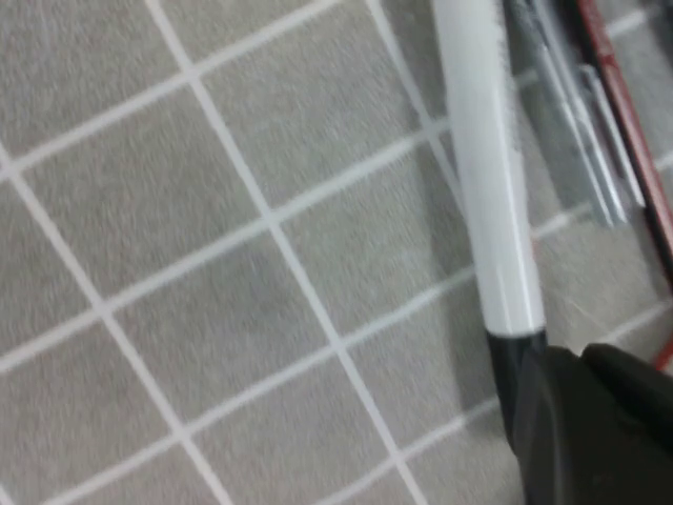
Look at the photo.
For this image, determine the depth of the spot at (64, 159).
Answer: 154 millimetres
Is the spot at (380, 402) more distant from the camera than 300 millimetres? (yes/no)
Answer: No
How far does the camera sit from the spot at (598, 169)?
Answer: 169 millimetres
